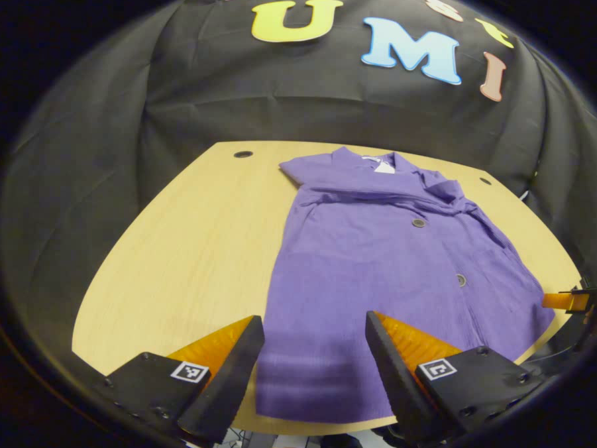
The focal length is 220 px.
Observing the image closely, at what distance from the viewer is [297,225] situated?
1.052ft

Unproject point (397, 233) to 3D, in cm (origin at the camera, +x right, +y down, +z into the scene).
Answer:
(15.5, 1.7, 30.6)

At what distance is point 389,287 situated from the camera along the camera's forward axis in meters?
0.226

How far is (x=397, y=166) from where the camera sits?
52.1 centimetres

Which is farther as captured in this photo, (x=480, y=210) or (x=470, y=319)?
(x=480, y=210)

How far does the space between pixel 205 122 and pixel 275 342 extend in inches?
35.17

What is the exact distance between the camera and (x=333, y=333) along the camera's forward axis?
7.27 inches

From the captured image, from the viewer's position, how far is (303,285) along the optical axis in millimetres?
236

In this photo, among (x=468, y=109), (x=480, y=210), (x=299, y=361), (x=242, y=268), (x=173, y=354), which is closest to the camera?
(x=173, y=354)

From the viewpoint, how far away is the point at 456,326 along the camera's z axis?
16.8cm

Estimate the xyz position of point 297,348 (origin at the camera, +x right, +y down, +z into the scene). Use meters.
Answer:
(-0.003, 0.135, 0.171)

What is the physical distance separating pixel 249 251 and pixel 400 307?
210 mm

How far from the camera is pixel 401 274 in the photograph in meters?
0.242

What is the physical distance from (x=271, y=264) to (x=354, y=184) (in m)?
0.230

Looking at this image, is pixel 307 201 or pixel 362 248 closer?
pixel 362 248

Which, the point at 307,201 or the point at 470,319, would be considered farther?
the point at 307,201

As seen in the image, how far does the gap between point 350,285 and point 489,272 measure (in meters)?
0.239

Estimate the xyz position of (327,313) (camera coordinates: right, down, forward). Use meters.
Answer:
(0.030, 0.108, 0.204)

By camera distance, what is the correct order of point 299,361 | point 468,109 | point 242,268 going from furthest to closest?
point 468,109 → point 242,268 → point 299,361

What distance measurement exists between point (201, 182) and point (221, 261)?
280 mm

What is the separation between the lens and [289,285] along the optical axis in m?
0.236

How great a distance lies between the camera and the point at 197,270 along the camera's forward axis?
10.00 inches

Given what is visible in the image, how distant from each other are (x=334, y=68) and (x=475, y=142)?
678mm
